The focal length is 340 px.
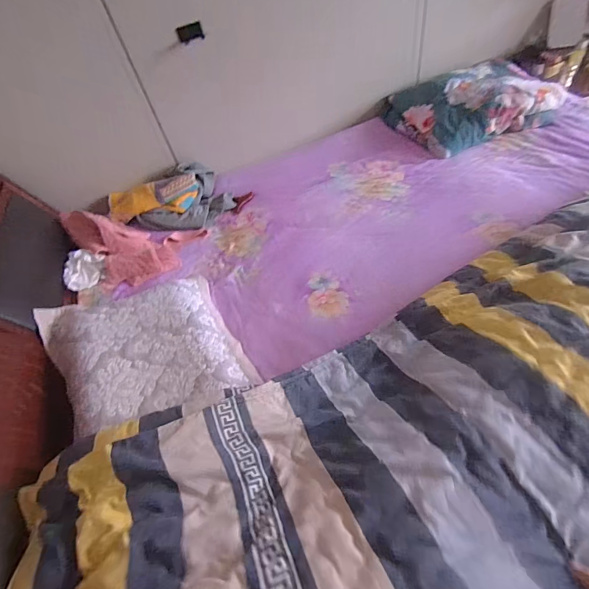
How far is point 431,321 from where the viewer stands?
2.630 feet

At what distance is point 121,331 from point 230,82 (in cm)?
105.3

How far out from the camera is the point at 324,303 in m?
1.022

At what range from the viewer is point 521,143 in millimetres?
1342

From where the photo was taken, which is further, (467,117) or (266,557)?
(467,117)

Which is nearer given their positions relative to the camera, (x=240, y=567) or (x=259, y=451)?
(x=240, y=567)

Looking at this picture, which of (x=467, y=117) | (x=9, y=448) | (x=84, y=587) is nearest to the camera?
(x=84, y=587)

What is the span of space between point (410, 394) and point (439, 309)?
0.231 metres

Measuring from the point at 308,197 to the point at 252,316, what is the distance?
58.1cm

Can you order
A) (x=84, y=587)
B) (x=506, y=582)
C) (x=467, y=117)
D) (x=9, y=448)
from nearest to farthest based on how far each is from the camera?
1. (x=506, y=582)
2. (x=84, y=587)
3. (x=9, y=448)
4. (x=467, y=117)

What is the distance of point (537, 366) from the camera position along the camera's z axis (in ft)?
2.099

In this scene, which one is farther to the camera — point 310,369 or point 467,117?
point 467,117

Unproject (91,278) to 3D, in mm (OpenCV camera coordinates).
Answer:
(-696, -54, 1172)

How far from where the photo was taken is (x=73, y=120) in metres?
1.346

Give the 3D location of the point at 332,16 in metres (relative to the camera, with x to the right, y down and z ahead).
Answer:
(0.152, -1.121, 1.378)

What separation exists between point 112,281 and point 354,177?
0.992 metres

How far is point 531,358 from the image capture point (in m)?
0.657

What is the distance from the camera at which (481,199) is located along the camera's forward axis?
1152 millimetres

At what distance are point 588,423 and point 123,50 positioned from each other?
160.3 centimetres

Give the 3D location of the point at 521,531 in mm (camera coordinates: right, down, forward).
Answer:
(321, 336, 483)

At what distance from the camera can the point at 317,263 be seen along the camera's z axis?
112.4cm

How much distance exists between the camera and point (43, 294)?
1224 mm

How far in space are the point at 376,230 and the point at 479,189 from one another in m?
0.385
